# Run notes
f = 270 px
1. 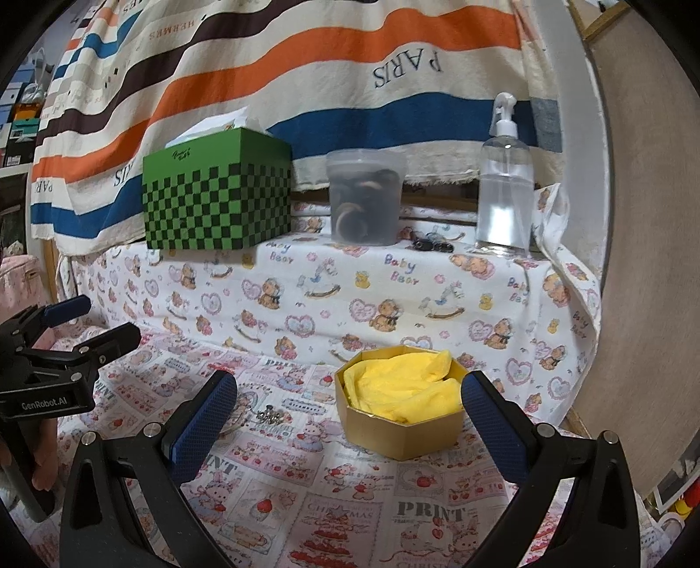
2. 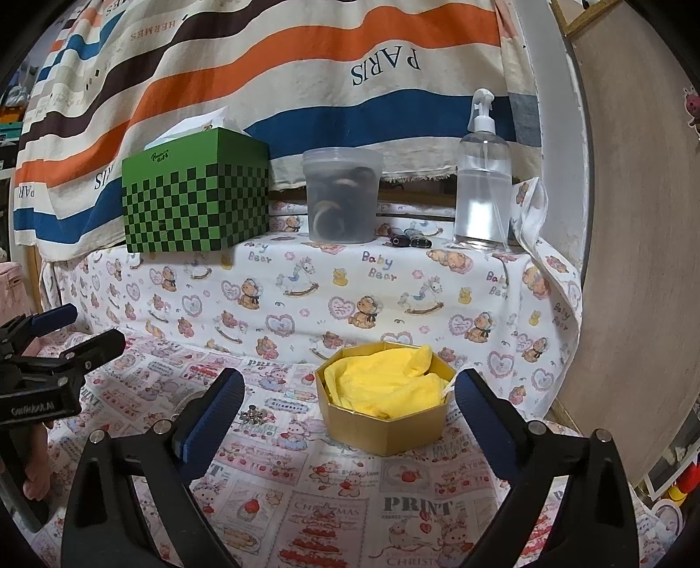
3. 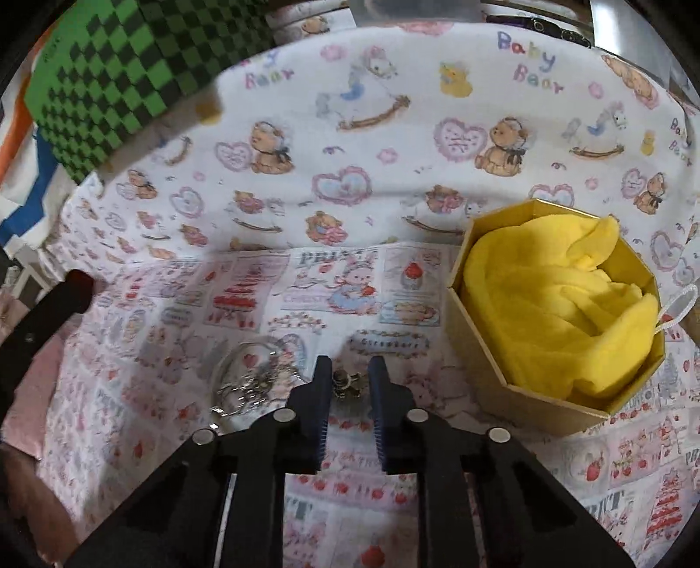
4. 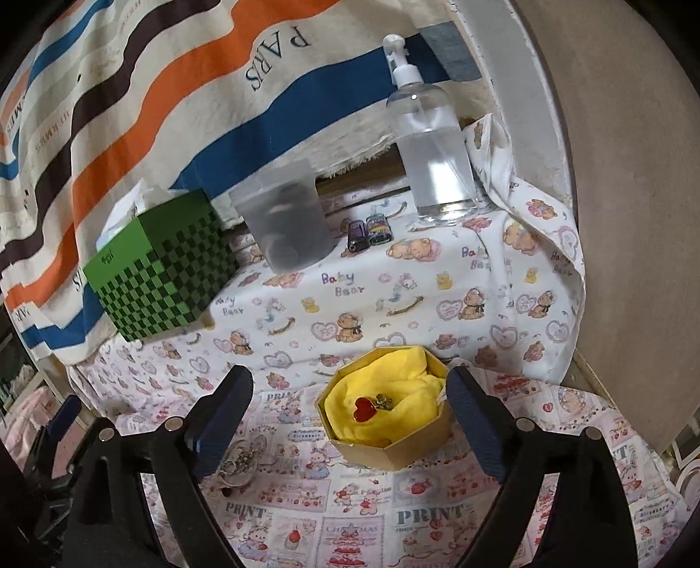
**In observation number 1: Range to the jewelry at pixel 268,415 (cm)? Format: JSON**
{"value_cm": 22.8}

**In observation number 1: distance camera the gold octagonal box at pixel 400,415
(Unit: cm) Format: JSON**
{"value_cm": 18.8}

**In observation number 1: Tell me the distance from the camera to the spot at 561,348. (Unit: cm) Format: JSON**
{"value_cm": 25.3}

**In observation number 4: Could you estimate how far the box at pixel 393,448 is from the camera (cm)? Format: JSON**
{"value_cm": 17.6}

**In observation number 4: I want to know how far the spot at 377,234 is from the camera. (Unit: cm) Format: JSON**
{"value_cm": 25.8}

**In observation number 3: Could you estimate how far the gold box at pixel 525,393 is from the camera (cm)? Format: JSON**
{"value_cm": 7.5}

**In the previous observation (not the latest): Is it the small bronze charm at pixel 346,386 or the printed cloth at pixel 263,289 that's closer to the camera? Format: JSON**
{"value": "small bronze charm"}

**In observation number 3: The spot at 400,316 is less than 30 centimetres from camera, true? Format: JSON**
{"value": true}

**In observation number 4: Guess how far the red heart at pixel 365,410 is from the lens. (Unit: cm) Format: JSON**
{"value_cm": 24.1}

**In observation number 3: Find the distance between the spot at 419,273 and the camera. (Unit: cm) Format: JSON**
{"value_cm": 16.6}

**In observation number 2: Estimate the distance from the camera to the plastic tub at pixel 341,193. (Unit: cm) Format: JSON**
{"value_cm": 26.9}

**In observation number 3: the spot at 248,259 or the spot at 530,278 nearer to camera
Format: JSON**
{"value": "spot at 530,278"}

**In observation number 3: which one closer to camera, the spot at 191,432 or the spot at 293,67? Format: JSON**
{"value": "spot at 293,67"}

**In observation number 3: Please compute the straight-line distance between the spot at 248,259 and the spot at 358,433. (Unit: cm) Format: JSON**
{"value_cm": 16.6}

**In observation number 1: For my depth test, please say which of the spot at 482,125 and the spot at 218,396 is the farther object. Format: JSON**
{"value": "spot at 482,125"}

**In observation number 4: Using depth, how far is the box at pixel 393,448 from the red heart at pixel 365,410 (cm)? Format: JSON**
{"value_cm": 6.8}

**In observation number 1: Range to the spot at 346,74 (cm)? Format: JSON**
{"value_cm": 27.6}

